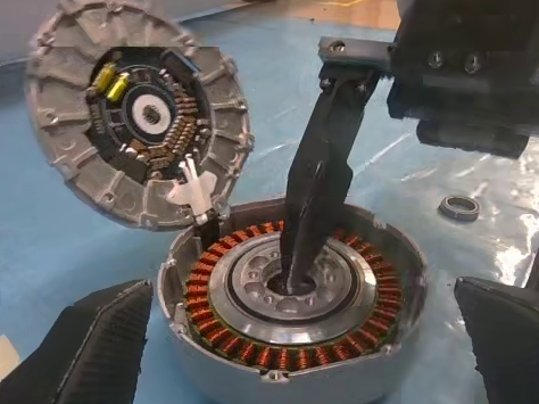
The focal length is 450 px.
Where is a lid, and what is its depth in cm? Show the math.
Location: (131, 100)
Endpoints: (29, 56), (239, 175)
Size in the image = sqrt((239 - 29)^2 + (175 - 56)^2) = 241 px
Actual size: about 8.9 cm
Distance = focal length * actual size / size in the image = 450 * 8.9 / 241 = 16.6 cm
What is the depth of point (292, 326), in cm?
14.4
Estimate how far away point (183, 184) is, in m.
0.177
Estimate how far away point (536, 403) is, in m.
0.071
